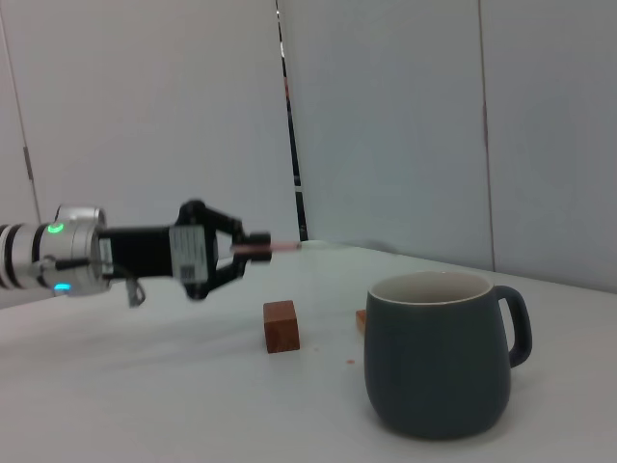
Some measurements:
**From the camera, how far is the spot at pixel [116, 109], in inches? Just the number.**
33.8

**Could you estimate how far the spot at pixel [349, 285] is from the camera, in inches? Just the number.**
28.4

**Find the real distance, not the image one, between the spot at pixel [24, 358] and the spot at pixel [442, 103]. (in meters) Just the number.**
0.553

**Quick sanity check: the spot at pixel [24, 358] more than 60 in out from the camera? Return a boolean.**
False

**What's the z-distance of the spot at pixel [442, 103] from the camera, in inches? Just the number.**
29.0

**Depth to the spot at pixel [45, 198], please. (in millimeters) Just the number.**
830

